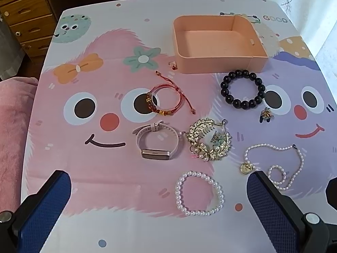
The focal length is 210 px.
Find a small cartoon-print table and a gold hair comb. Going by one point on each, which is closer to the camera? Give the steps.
Small cartoon-print table: at (124, 240), depth ≈ 26.4 cm
Gold hair comb: at (209, 143), depth ≈ 32.7 cm
Comparison: 26.4 < 32.7
Answer: small cartoon-print table
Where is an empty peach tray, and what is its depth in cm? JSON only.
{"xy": [217, 61], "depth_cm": 36.1}
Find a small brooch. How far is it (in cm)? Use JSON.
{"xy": [265, 115], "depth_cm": 33.9}
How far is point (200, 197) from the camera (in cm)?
29.0
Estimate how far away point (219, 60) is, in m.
0.359
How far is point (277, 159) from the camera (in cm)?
30.8
